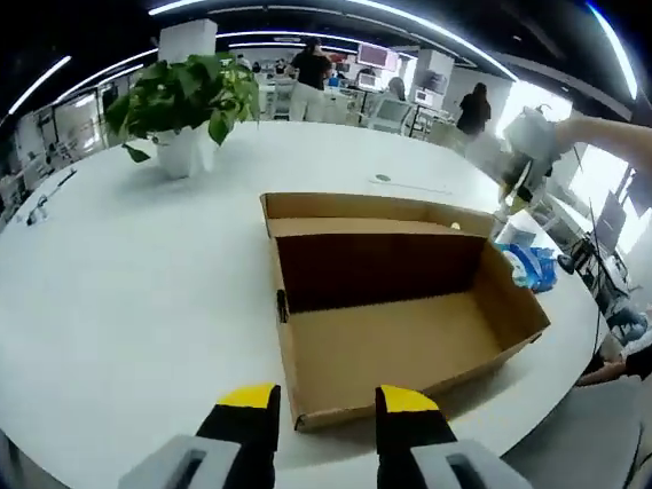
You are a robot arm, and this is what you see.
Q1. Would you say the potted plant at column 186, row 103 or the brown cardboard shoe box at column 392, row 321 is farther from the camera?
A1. potted plant

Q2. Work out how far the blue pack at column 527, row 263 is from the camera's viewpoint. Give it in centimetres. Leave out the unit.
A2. 35.8

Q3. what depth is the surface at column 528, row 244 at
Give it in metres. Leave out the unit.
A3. 0.438

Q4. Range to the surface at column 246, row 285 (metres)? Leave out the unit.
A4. 0.279

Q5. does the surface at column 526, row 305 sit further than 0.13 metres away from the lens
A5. yes

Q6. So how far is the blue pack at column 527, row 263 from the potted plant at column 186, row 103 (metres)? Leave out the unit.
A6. 0.722

